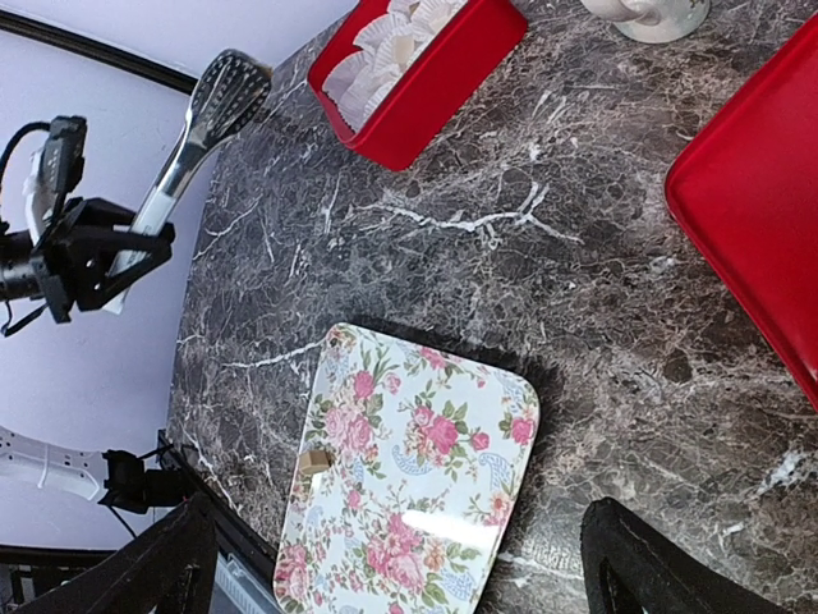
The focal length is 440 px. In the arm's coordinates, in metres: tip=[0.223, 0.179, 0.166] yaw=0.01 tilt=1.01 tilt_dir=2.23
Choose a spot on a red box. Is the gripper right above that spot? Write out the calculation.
Red box: at (487, 28)
Going straight down, the gripper lands at: (611, 467)
Gap right in the picture: about -0.025 m
Gap up in the picture: about 0.308 m
Picture right, in the arm's axes = (cos(yaw), sin(yaw)) = (cos(0.01), sin(0.01)) = (1.000, 0.010)
Picture up, in the arm's axes = (-sin(yaw), cos(yaw)) = (-0.010, 1.000)
Move = gap right * picture right + gap up * picture up = -0.025 * (1.000, 0.010) + 0.308 * (-0.010, 1.000) = (-0.028, 0.308) m
New position = tip + move = (0.223, 0.179) + (-0.028, 0.308) = (0.195, 0.487) m
Distance to move = sqrt((-0.028)^2 + 0.308^2) = 0.309 m
Lined up (within 0.02 m)? 0.309 >= 0.02, so no
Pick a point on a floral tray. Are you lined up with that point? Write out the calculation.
Floral tray: at (393, 531)
Going straight down, the gripper lands at: (611, 467)
Gap right in the picture: about -0.162 m
Gap up in the picture: about -0.050 m
Picture right, in the arm's axes = (cos(yaw), sin(yaw)) = (cos(0.01), sin(0.01)) = (1.000, 0.010)
Picture up, in the arm's axes = (-sin(yaw), cos(yaw)) = (-0.010, 1.000)
Move = gap right * picture right + gap up * picture up = -0.162 * (1.000, 0.010) + (-0.050) * (-0.010, 1.000) = (-0.162, -0.052) m
New position = tip + move = (0.223, 0.179) + (-0.162, -0.052) = (0.061, 0.127) m
Distance to move = sqrt((-0.162)^2 + (-0.052)^2) = 0.170 m
Lined up (within 0.02 m)? 0.170 >= 0.02, so no
